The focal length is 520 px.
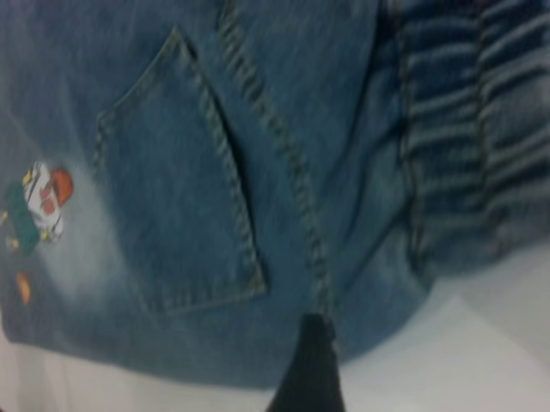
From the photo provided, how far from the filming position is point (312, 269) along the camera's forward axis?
0.193 m

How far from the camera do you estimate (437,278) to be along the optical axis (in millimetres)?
142

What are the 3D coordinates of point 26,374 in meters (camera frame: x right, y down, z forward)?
(-0.227, 0.153, 0.491)

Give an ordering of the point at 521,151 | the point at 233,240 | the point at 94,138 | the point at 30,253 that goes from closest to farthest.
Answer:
the point at 521,151 → the point at 233,240 → the point at 94,138 → the point at 30,253

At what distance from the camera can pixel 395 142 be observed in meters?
0.149

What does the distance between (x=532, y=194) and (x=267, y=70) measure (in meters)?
0.093

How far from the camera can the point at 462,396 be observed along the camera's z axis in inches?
6.72

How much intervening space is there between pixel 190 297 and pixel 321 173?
4.71 inches

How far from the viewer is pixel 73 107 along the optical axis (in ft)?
1.039

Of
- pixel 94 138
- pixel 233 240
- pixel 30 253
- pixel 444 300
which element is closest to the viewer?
pixel 444 300

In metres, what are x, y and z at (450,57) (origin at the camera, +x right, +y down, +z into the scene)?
(0.046, -0.039, 0.135)

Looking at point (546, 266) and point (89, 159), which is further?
point (89, 159)

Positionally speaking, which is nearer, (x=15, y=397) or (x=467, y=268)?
(x=467, y=268)

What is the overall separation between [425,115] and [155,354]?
0.226m

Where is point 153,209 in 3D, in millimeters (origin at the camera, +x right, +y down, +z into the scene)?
(-62, -1, 278)

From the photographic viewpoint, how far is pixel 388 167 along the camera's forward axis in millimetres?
152

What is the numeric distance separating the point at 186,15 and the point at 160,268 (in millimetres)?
135

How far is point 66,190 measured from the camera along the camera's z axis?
35.4cm

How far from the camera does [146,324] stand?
306mm

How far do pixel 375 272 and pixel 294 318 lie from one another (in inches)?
2.24

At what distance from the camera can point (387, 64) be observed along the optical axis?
14.8cm

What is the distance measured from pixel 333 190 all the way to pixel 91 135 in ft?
0.619

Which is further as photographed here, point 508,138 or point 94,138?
point 94,138
